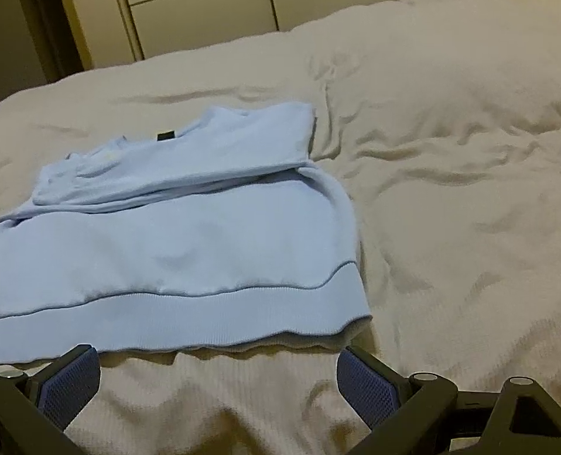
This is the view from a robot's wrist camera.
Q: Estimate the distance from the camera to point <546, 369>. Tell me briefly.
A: About 226 mm.
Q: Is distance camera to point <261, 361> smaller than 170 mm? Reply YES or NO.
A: NO
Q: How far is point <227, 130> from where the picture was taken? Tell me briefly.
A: Looks like 644 mm.
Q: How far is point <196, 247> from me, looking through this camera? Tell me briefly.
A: Looks like 377 mm.
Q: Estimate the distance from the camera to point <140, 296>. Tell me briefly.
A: Estimated at 338 mm.
